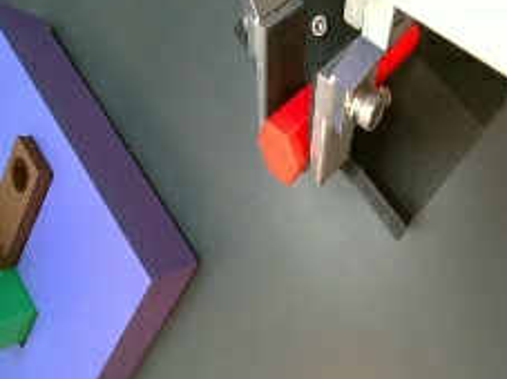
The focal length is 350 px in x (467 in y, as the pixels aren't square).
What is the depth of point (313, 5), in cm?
21.5
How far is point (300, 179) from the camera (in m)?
0.232
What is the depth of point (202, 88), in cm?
25.9
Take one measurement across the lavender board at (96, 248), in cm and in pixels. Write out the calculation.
Physical span: about 12.6 cm
Edge pixels: (25, 248), (188, 248)
Span in the image = 188 - 25 = 163 px
